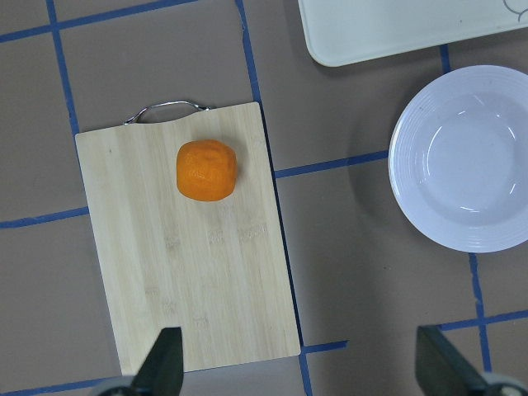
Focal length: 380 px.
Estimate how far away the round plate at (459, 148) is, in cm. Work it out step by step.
True span ≈ 21.5 cm
Edge pixels: (458, 69), (458, 249)
Span in pixels = 249 - 69 = 180 px
Distance from the camera = focal length × true span / span in pixels = 380 × 21.5 / 180 = 45.4 cm
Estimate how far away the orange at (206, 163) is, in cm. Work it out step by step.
True span ≈ 7.0 cm
Edge pixels: (206, 139), (206, 200)
Span in pixels = 200 - 139 = 61 px
Distance from the camera = focal length × true span / span in pixels = 380 × 7.0 / 61 = 43.6 cm
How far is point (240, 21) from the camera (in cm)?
48.4
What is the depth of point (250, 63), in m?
0.49
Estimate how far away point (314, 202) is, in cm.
49.9
